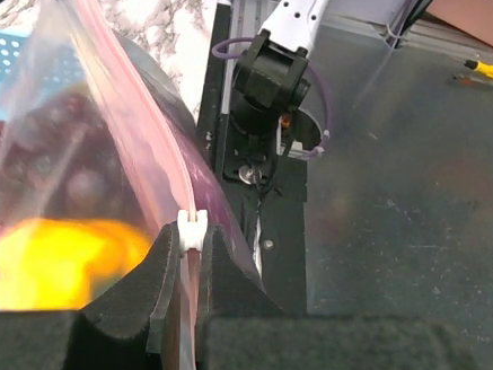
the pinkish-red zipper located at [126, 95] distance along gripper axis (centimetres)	2.9
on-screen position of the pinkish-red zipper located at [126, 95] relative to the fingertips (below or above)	above
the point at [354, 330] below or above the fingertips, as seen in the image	below
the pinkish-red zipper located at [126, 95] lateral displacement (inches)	left by 0.8
